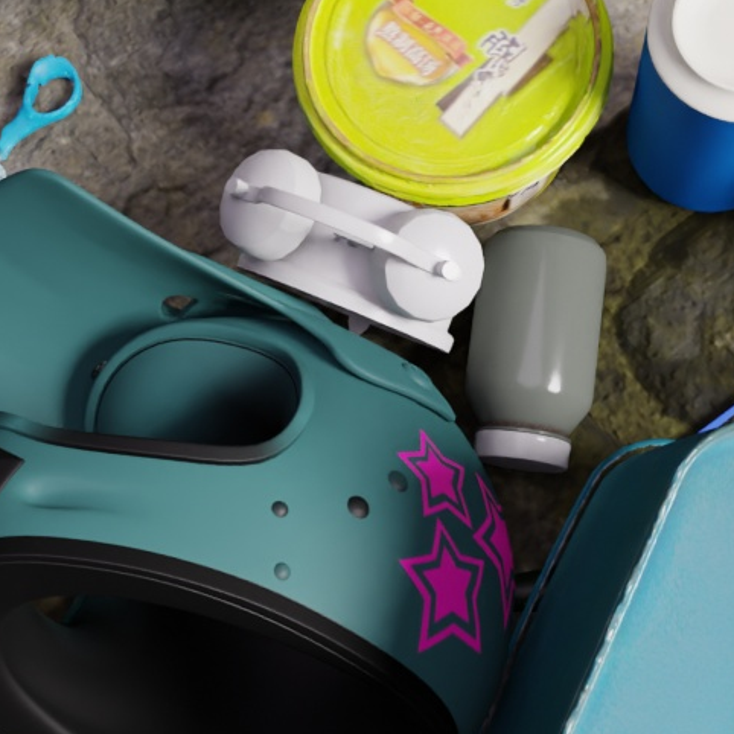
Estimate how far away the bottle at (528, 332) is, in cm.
65.2
